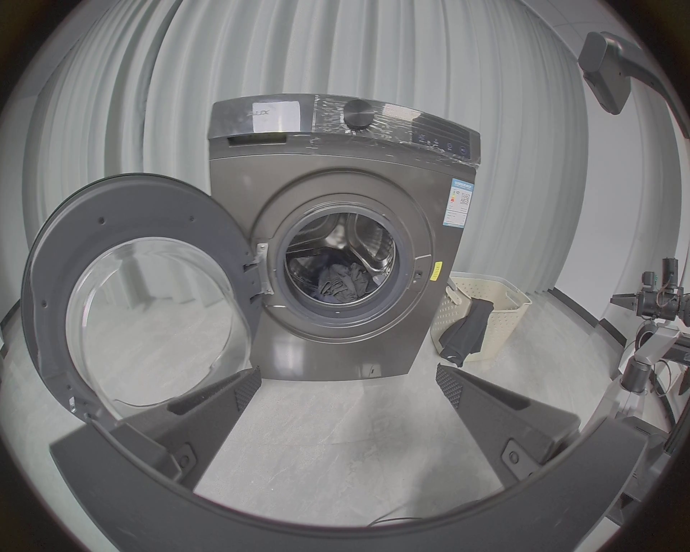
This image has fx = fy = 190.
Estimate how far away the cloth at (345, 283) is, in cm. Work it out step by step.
Real size ≈ 17.9 cm
Endpoints: (318, 283), (371, 283)
Size in pixels = 371 - 318 = 53 px
Depth = focal length × real size / size in pixels = 190 × 17.9 / 53 = 64.2 cm
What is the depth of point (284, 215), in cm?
36.9
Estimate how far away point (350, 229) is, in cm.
67.7
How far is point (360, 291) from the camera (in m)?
0.635
